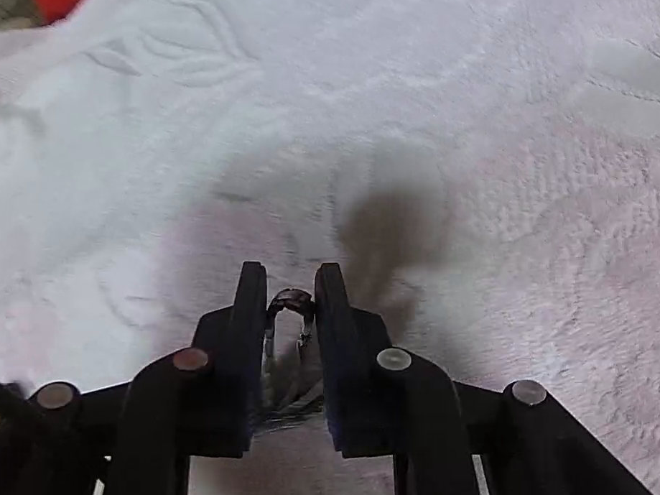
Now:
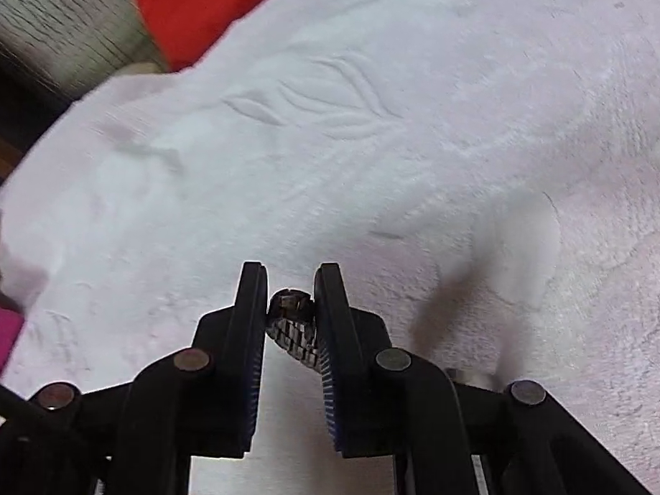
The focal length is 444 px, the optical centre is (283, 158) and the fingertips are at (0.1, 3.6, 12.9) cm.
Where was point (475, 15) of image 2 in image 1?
out of view
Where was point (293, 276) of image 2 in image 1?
[132, 248]
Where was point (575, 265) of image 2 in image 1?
[465, 235]
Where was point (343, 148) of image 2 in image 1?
[195, 96]
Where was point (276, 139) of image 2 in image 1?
[129, 90]
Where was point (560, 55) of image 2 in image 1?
out of view
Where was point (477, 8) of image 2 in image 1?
out of view
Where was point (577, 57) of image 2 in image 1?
out of view
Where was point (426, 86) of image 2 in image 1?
[290, 24]
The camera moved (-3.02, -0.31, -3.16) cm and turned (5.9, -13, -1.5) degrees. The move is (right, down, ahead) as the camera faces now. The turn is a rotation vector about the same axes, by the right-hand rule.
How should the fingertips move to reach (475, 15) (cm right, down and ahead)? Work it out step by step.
Same point in image 1: out of view, so can't triangulate
Depth by eye ≈ 26.0 cm
Right of the camera ≈ 12.6 cm
Down from the camera ≈ -9.4 cm
From the fingertips = (right, down, depth) - fingertips = (12.6, -9.4, 26.0) - (0.1, 3.6, 12.9) = (12.5, -13.0, 13.1) cm
Would closing now pinch that exact spot? no
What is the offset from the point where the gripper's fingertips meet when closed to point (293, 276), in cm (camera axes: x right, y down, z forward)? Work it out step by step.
Same point in image 1: (132, 248)
Lens distortion: too large to triangulate
Depth by eye ≈ 23.5 cm
Right of the camera ≈ 0.5 cm
Down from the camera ≈ 6.4 cm
From the fingertips = (right, down, depth) - fingertips = (0.5, 6.4, 23.5) - (0.1, 3.6, 12.9) = (0.4, 2.8, 10.6) cm
Would closing now pinch that exact spot? no
